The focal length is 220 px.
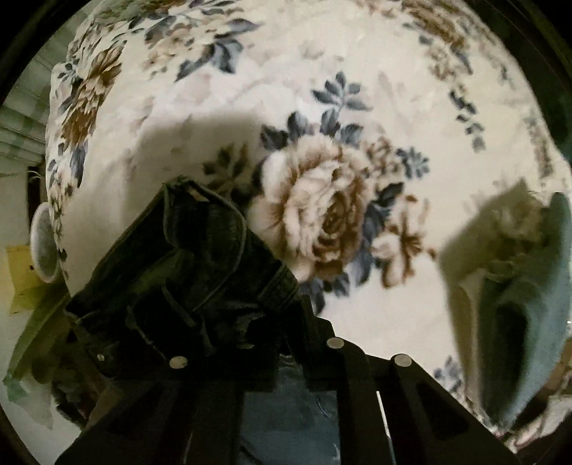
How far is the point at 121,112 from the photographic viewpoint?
136mm

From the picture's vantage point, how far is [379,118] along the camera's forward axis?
0.476 ft

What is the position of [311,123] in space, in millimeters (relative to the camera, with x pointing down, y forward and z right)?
(-87, 143, 18)

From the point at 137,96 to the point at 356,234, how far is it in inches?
9.12

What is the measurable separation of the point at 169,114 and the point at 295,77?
0.106m

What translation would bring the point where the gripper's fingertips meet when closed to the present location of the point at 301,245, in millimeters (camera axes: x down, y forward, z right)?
(-34, 17, 9)

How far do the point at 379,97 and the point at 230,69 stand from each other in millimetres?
127

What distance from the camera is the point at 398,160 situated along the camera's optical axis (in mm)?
149

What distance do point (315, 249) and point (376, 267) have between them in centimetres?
5.1

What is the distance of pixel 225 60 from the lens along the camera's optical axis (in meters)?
0.135

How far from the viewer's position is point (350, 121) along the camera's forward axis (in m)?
0.144

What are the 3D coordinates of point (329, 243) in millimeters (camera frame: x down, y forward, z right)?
(0, 150, 28)

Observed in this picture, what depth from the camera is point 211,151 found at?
5.60 inches

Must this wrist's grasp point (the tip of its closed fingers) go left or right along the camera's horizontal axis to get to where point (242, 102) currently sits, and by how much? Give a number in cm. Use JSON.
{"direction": "left", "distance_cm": 3.4}

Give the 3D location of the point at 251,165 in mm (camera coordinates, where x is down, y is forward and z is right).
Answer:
(-54, 144, -25)

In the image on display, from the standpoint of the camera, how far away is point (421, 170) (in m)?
0.150

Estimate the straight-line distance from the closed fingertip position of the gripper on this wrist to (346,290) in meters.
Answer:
0.050

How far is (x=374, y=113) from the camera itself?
5.69 inches

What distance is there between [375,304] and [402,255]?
0.146 ft

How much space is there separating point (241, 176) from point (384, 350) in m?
0.180

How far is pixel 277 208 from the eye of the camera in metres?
0.146

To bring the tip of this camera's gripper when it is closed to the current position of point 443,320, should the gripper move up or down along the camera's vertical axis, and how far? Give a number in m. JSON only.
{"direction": "down", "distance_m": 0.038}
